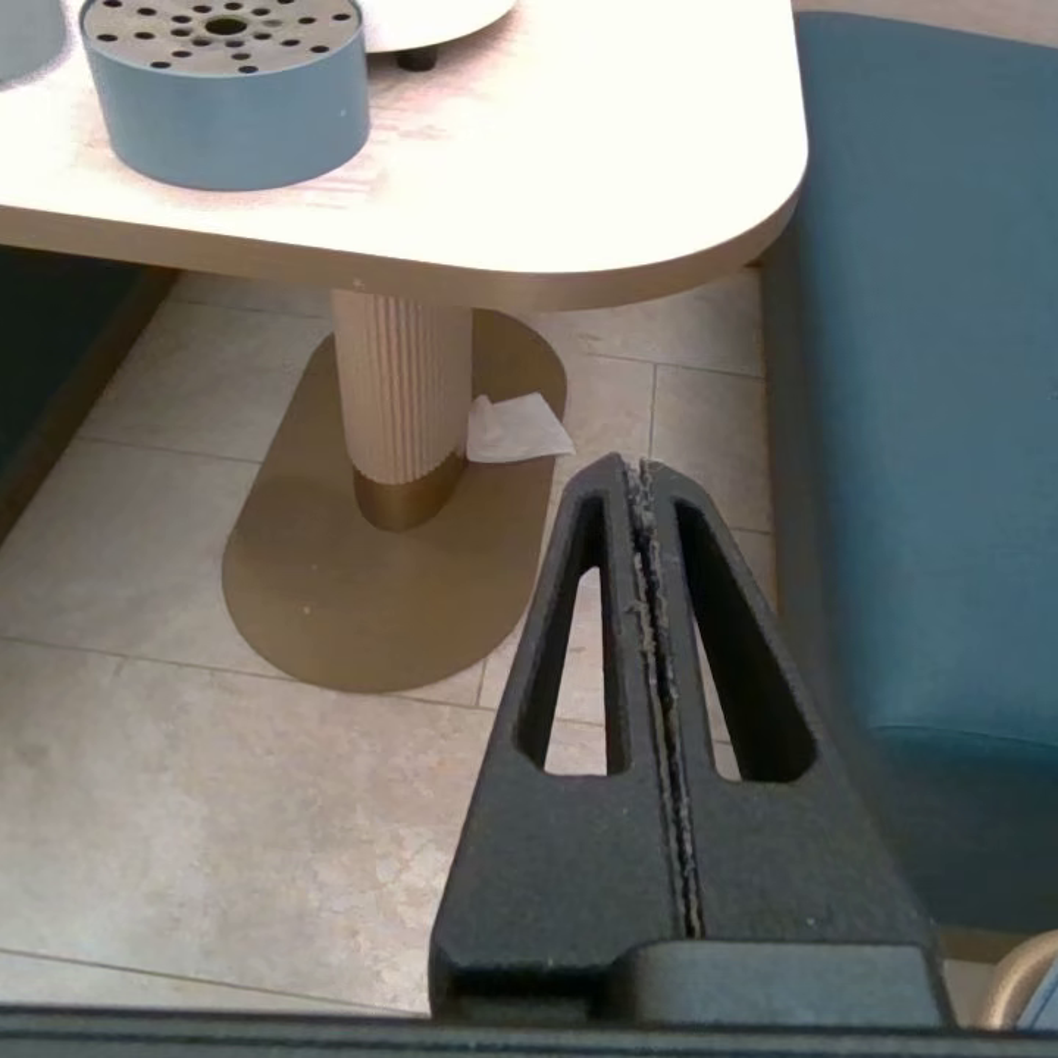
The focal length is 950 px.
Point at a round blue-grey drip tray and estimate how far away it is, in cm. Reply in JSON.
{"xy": [229, 78], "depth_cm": 37.6}
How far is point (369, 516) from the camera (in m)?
1.24
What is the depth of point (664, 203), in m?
0.42
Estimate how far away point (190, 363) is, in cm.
142.0
